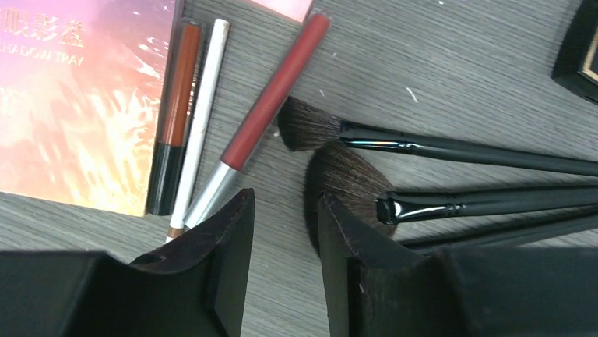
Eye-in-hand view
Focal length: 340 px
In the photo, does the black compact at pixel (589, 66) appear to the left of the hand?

no

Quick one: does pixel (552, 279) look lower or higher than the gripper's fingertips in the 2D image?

lower

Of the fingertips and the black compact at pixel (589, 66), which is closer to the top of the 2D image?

the black compact at pixel (589, 66)

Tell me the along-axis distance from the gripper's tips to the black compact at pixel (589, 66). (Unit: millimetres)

56 mm

